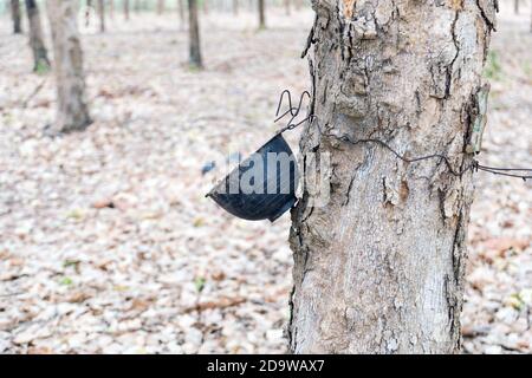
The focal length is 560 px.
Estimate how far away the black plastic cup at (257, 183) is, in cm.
187.3
